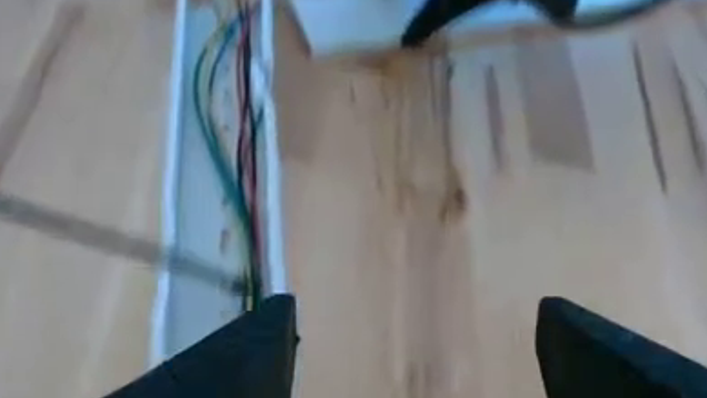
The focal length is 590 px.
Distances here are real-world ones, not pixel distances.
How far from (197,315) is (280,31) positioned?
0.22 metres

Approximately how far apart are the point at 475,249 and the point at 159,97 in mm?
219

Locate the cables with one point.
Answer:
(242, 93)

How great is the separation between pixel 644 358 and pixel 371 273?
25.5cm

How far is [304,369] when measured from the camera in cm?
29.2

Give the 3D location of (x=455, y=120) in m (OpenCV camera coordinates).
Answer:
(0.068, -0.052, 0.395)

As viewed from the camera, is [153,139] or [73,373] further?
[153,139]

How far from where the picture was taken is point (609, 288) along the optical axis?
13.49 inches

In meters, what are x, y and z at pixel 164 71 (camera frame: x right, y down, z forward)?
(-0.123, -0.082, 0.388)

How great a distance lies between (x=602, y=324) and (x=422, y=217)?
26.4 cm

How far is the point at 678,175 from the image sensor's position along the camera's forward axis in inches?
15.36

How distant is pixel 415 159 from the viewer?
1.231 feet

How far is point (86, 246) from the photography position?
31.4 cm

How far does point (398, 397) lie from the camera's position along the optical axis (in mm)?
293

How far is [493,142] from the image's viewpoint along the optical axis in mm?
389

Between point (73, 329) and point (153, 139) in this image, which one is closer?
point (73, 329)

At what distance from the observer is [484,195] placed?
0.37 metres

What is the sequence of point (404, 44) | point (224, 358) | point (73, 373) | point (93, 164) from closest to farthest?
point (224, 358), point (73, 373), point (93, 164), point (404, 44)

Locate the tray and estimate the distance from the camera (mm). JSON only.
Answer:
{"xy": [195, 213], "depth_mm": 333}
